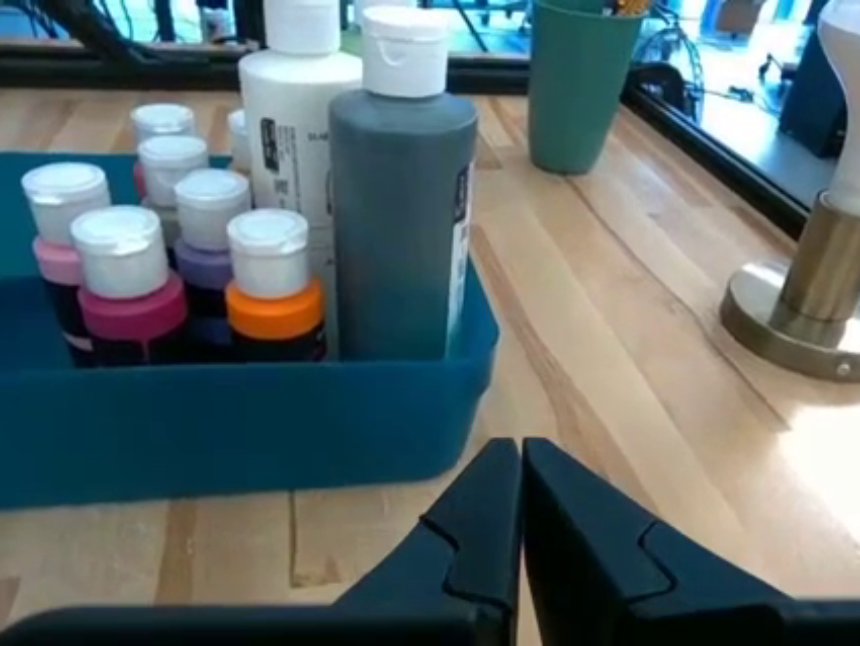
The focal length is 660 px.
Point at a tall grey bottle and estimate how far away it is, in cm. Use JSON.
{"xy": [403, 128], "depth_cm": 20.3}
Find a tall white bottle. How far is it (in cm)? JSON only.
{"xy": [296, 73], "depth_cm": 23.3}
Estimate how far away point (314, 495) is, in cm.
25.9
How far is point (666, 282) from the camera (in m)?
0.42
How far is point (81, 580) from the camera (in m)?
0.22
